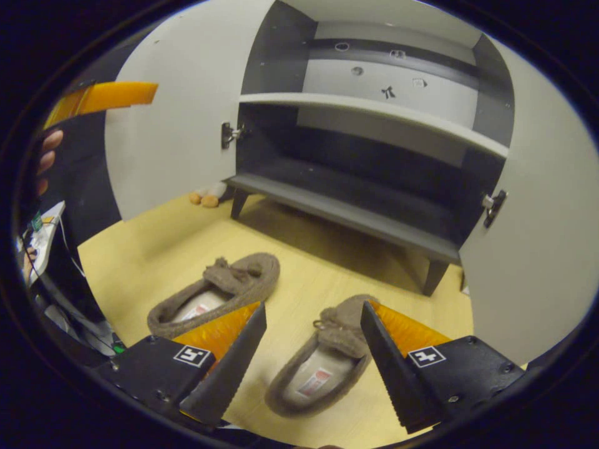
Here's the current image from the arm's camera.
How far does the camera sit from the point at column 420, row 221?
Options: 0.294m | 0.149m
0.294m
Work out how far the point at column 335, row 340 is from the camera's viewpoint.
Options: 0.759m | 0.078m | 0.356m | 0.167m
0.167m
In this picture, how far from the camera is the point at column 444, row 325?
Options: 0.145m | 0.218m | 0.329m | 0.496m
0.218m
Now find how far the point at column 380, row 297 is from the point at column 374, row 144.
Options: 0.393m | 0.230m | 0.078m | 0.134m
0.393m
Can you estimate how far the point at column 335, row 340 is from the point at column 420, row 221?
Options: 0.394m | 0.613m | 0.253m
0.253m
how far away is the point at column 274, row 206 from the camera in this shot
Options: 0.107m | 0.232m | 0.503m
0.503m
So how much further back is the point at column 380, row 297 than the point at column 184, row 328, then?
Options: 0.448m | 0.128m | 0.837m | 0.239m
0.128m
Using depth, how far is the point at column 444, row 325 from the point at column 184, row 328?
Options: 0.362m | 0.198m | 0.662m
0.362m
